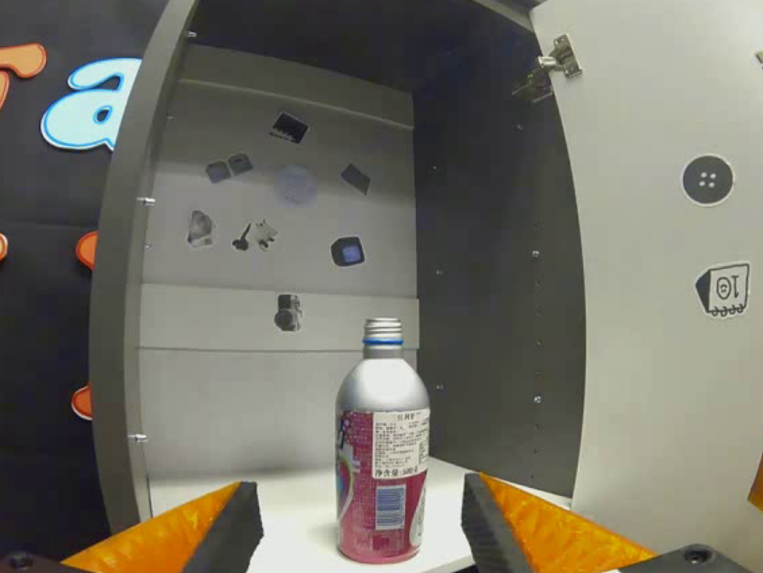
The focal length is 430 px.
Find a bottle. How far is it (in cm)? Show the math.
Pixel: (381, 393)
Opposite edges: (336, 440), (428, 440)
Apparent size = 428 - 336 = 92 px
True size ~ 5.9 cm
Distance from the camera = focal length * true size / apparent size = 430 * 5.9 / 92 = 27.6 cm
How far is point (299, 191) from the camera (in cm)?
51.7
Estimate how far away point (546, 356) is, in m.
0.38
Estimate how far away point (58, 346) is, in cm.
49.3
